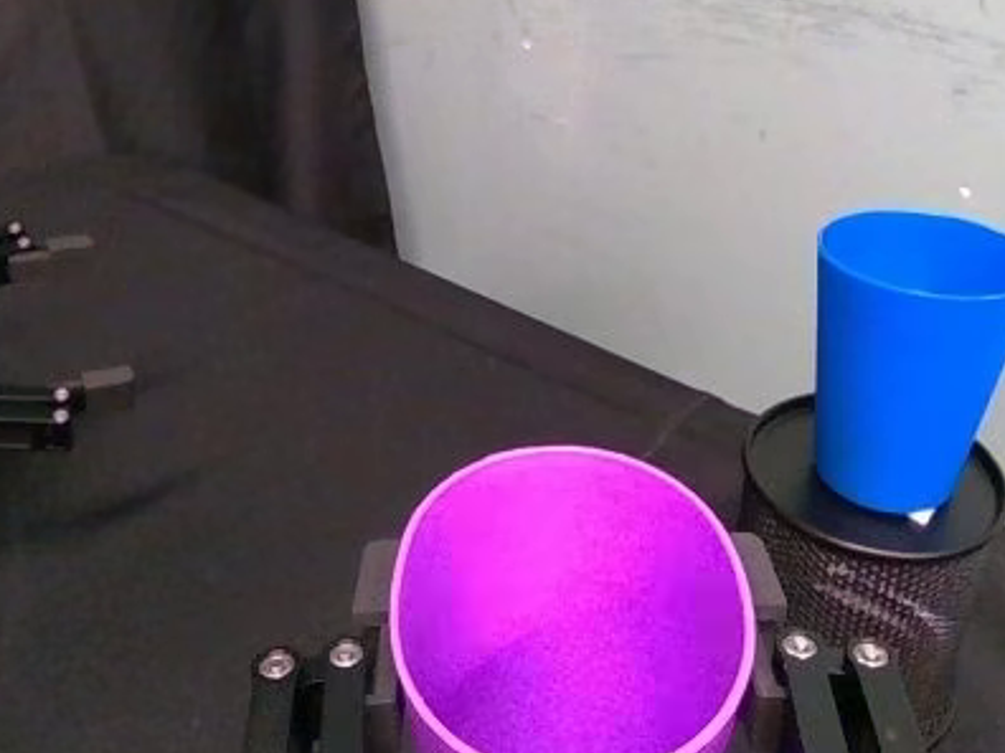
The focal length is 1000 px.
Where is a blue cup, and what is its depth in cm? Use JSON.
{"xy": [894, 338], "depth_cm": 28.3}
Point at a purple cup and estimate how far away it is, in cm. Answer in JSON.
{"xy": [574, 630], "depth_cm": 16.9}
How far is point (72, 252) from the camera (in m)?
0.433
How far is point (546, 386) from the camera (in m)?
0.546
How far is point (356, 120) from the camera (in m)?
1.019
